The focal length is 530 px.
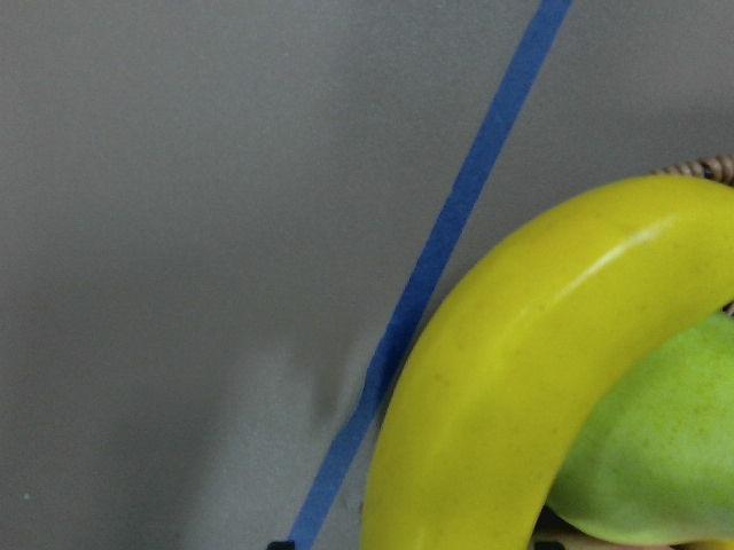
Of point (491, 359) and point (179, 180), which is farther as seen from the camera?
point (179, 180)

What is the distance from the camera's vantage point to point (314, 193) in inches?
7.16

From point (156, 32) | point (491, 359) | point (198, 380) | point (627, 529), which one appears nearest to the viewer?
point (491, 359)

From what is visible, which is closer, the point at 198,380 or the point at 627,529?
the point at 627,529

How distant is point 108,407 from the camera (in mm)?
191

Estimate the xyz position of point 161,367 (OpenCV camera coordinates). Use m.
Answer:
(-0.074, 0.034, 0.190)

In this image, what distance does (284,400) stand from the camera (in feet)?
0.640

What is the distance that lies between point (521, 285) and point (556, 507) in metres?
0.071

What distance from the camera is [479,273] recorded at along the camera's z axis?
12.7 cm

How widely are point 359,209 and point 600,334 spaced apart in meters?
0.095

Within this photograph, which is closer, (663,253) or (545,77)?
(663,253)

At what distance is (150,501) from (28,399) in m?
0.058

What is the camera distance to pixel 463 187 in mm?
185

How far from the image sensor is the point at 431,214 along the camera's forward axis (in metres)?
0.186

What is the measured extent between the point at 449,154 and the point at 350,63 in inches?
1.76

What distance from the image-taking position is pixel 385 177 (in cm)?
18.2

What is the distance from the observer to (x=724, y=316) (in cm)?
13.6

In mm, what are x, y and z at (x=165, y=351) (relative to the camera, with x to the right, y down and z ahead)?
(-72, 28, 189)

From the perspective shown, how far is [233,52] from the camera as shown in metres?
0.171

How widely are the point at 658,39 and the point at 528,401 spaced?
142 mm

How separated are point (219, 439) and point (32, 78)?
13.8 cm

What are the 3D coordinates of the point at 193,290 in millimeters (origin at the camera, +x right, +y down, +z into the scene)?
(-61, 6, 185)

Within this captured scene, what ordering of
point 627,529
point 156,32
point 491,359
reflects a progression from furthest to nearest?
point 156,32, point 627,529, point 491,359
